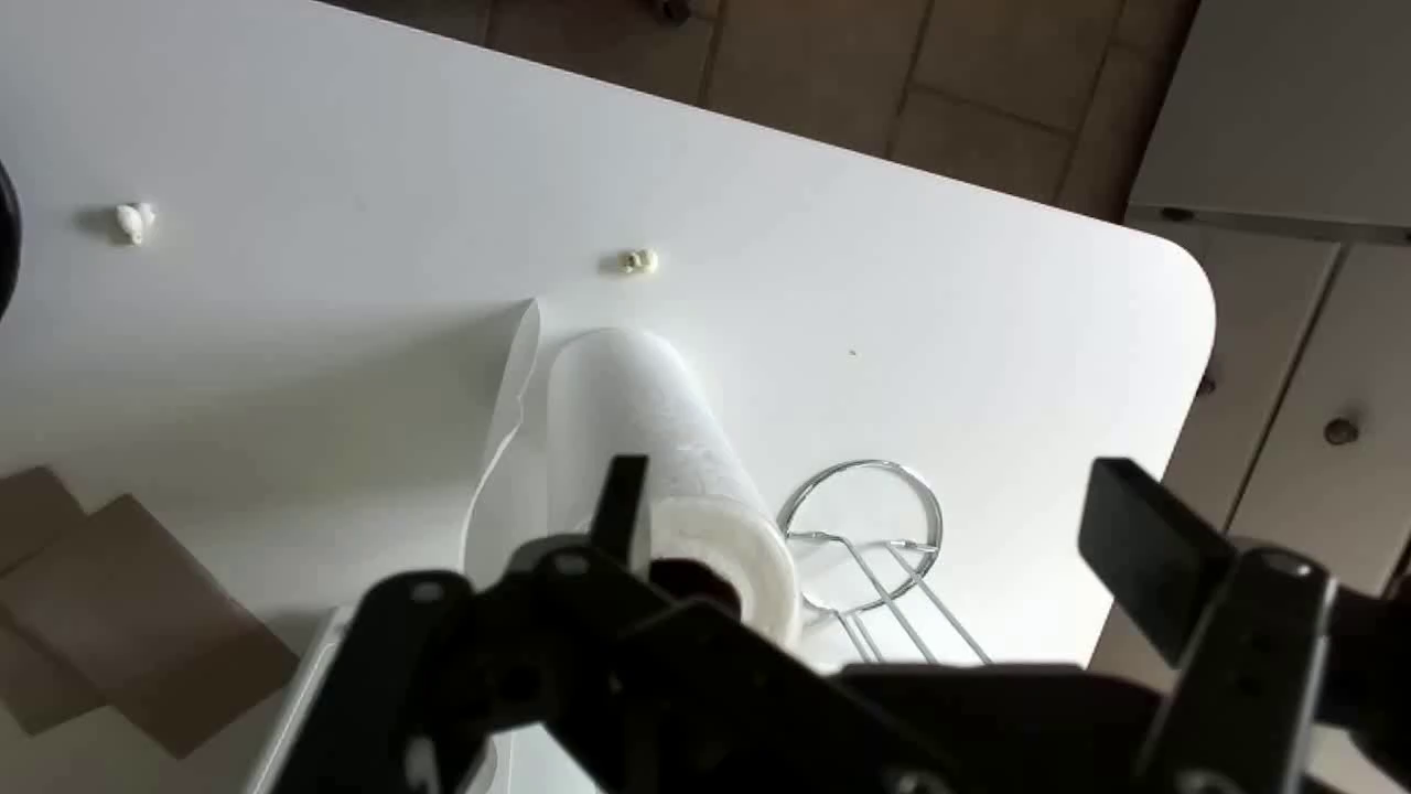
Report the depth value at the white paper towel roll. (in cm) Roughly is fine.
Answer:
39 centimetres
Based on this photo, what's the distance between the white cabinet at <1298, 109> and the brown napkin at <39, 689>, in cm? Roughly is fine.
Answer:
144 centimetres
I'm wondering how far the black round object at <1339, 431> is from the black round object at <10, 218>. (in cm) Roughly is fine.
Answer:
117 centimetres
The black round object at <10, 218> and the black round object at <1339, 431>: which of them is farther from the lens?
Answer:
the black round object at <1339, 431>
